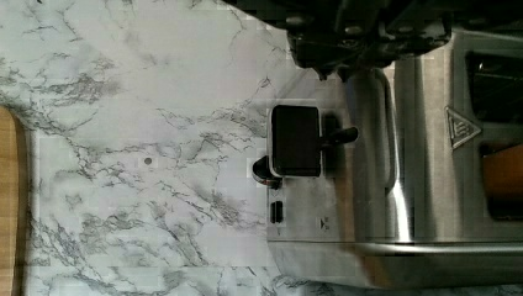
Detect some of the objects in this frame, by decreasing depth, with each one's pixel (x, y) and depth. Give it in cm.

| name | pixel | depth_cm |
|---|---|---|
| wooden cutting board | [14, 175] | 28.5 |
| stainless steel toaster | [405, 204] | 17.8 |

